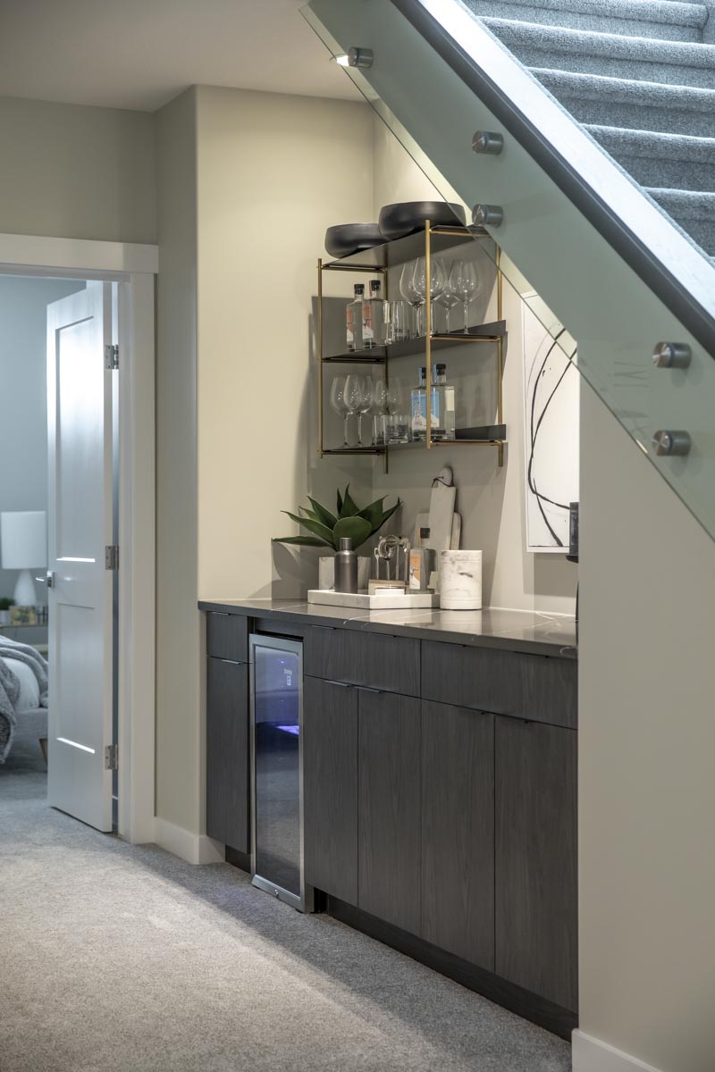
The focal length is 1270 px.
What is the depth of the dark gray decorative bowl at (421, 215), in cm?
404.3
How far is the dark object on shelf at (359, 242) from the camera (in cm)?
443.8
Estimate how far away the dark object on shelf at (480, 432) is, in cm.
405.9
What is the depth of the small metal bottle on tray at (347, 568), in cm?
429.3
